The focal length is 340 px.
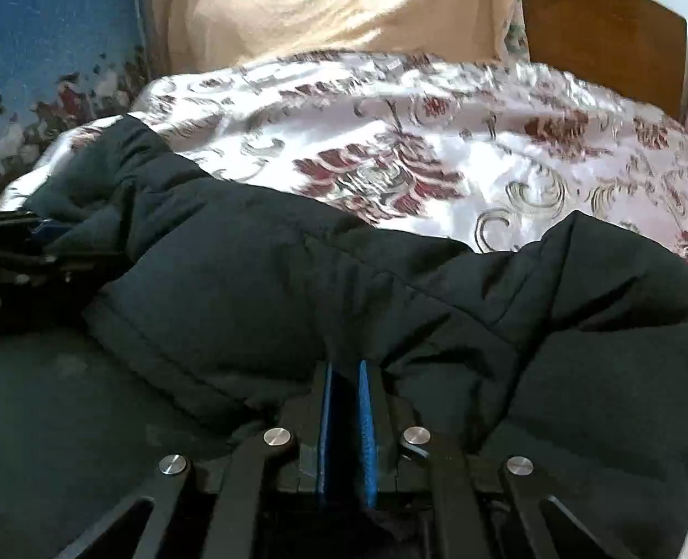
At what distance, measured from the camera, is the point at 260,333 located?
116 mm

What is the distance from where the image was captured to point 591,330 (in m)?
0.101

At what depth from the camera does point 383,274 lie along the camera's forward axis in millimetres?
123

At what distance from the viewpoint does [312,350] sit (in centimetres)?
11.6

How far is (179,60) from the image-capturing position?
0.926 metres

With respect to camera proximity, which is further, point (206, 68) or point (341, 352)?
point (206, 68)

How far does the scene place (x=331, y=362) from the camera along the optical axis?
0.115 meters

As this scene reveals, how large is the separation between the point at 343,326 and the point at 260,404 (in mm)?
40

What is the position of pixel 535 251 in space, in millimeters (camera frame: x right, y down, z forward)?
(77, -11, 121)

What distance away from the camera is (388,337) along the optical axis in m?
0.116

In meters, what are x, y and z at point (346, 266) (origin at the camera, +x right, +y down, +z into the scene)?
(0.001, -0.005, 0.124)

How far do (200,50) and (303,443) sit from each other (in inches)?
47.25

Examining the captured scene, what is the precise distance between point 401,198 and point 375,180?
35 mm

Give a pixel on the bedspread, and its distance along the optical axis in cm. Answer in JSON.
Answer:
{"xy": [451, 132], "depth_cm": 36.6}

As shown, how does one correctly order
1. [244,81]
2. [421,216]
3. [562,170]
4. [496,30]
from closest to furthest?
[421,216] → [562,170] → [244,81] → [496,30]

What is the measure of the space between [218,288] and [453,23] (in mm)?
1153

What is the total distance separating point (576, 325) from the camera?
0.104m

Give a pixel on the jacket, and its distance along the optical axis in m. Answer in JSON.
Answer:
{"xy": [284, 287], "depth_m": 0.123}

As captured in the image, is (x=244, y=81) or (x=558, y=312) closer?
(x=558, y=312)
